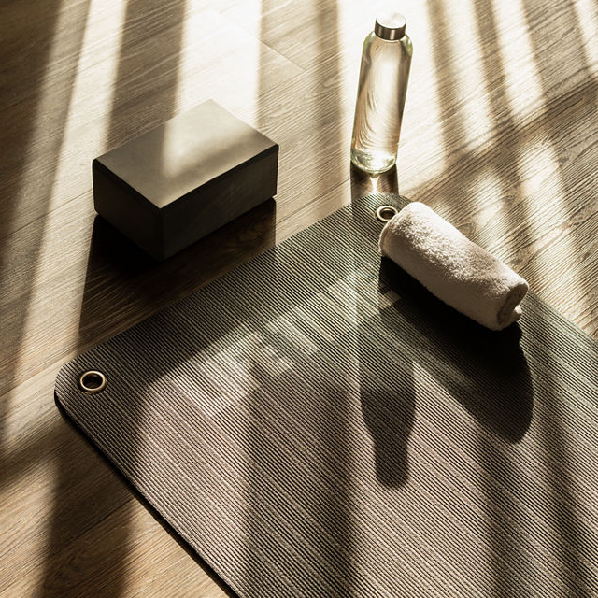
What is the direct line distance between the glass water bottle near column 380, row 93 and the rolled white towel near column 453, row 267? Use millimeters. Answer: Around 312 millimeters, point to point.
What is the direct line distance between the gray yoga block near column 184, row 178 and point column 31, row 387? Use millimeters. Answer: Around 348 millimeters, point to point.
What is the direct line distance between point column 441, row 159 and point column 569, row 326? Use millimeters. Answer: Around 377 millimeters, point to point.
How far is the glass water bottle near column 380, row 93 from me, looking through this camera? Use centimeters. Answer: The depth is 208.0 centimeters.
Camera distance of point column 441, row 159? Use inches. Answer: I'd estimate 86.5 inches.
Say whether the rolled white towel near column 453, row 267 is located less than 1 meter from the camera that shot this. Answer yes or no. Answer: No.
